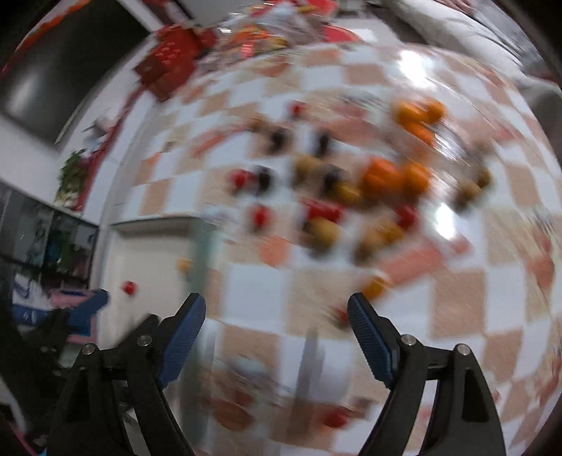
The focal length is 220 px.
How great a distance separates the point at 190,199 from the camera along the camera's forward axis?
0.884 feet

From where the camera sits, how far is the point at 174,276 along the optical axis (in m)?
0.238

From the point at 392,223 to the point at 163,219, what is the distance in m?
0.242

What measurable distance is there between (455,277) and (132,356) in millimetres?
226

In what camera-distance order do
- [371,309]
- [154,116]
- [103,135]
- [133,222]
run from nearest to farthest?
[371,309], [133,222], [103,135], [154,116]

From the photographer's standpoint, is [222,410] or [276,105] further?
[276,105]

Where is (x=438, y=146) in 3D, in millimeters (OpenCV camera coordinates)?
(179, -102, 170)

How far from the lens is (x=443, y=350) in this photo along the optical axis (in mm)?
61

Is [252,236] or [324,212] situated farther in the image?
[252,236]

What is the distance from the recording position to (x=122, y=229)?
0.943ft

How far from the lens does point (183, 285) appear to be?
0.230m

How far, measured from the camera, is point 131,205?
12.85 inches

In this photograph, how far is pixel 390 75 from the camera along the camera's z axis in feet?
0.710

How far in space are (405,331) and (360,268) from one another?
69 millimetres

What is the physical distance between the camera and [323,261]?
18.8 centimetres

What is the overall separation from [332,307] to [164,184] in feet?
0.974

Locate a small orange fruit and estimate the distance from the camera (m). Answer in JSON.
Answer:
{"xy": [374, 286], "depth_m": 0.150}

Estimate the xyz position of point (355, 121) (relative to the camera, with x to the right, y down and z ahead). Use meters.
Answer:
(0.095, -0.140, 0.216)
